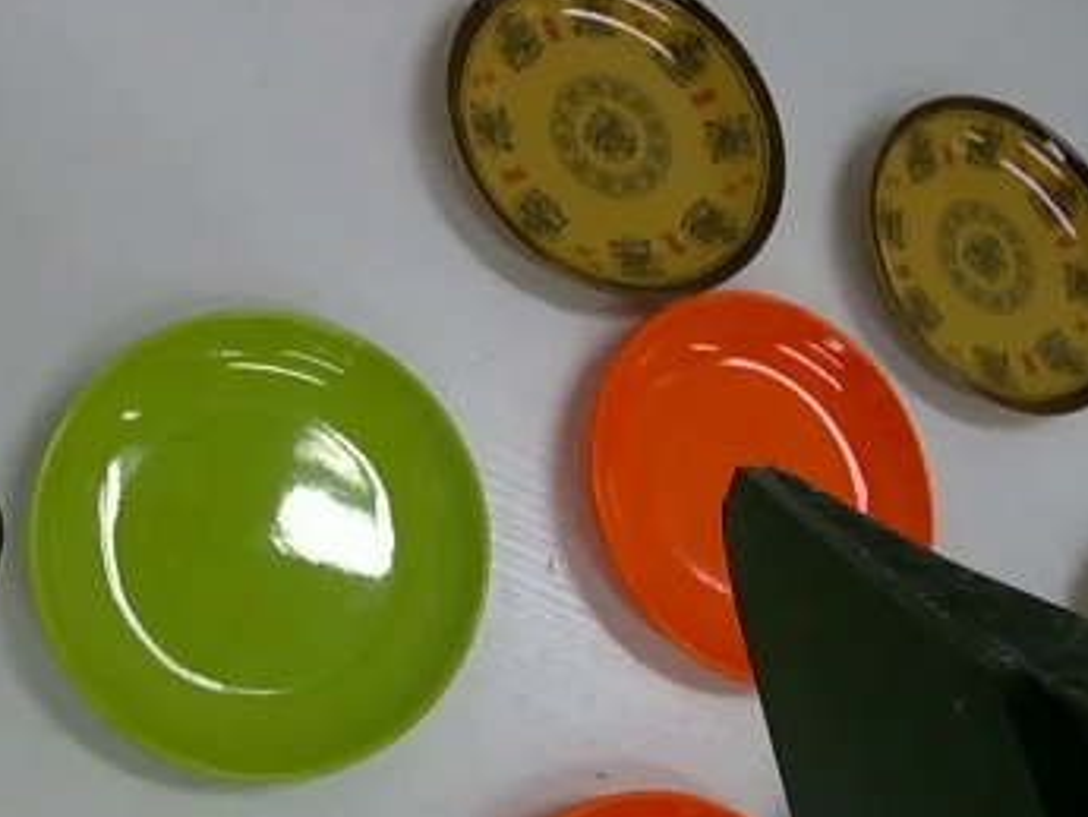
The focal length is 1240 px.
Width-wise, the green plate located at [257, 515] comes in at 5.8 in.
Checking the green plate located at [257, 515] against the orange plate located at [733, 380], the farther from the camera turns out to be the orange plate.
The actual distance between the orange plate located at [733, 380] and the green plate located at [257, 515] is close to 7.8 in.
